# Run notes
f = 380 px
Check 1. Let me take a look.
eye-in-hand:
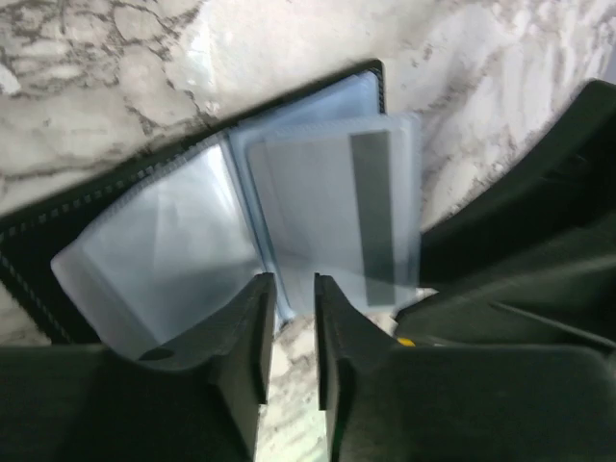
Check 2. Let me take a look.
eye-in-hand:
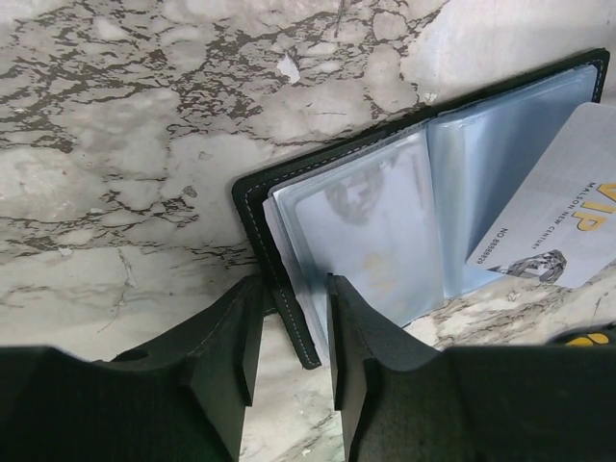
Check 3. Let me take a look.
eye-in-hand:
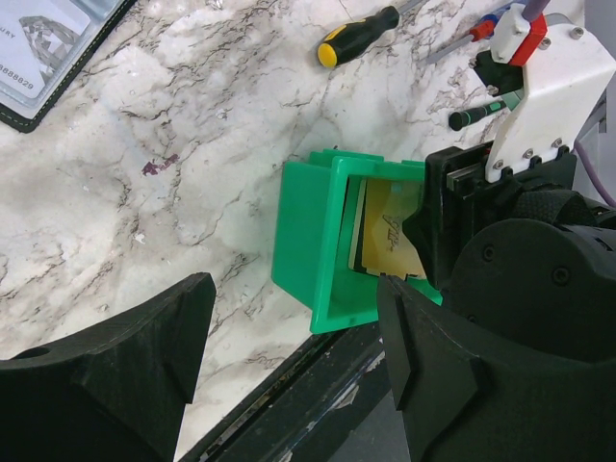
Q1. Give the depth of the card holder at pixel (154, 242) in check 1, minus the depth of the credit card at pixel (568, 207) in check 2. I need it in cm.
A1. -2.7 cm

